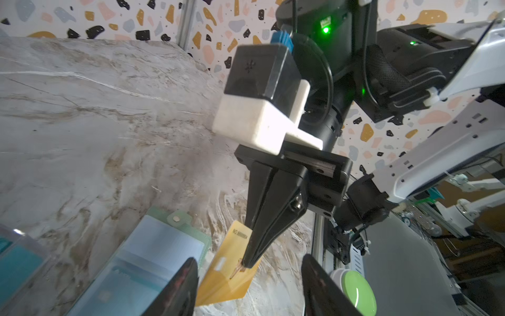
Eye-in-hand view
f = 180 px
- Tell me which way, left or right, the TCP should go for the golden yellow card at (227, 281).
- left
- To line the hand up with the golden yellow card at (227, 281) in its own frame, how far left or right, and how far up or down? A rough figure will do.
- 1 centimetre to the left, then 4 centimetres down
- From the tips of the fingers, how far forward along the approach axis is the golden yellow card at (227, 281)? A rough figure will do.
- 2 centimetres
